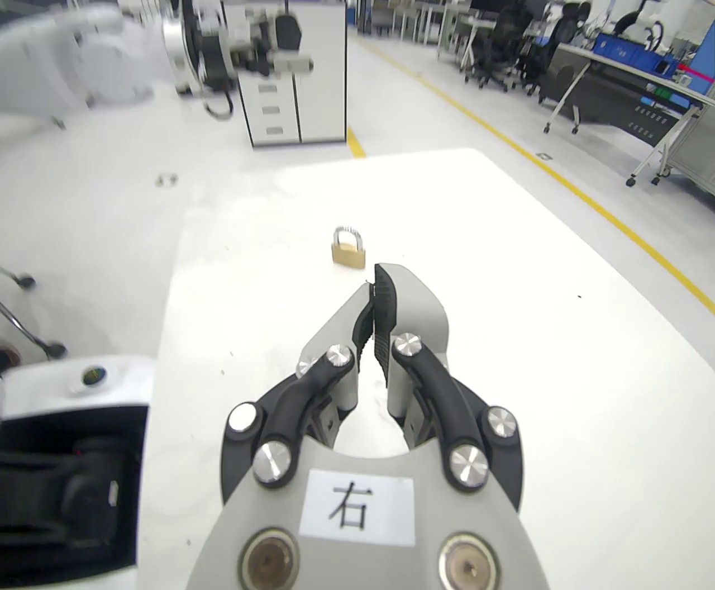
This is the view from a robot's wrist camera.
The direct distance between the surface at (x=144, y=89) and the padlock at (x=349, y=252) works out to 13.4 in.
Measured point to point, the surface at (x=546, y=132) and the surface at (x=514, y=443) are 144.6 in apart.
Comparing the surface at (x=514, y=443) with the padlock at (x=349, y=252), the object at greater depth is the padlock at (x=349, y=252).
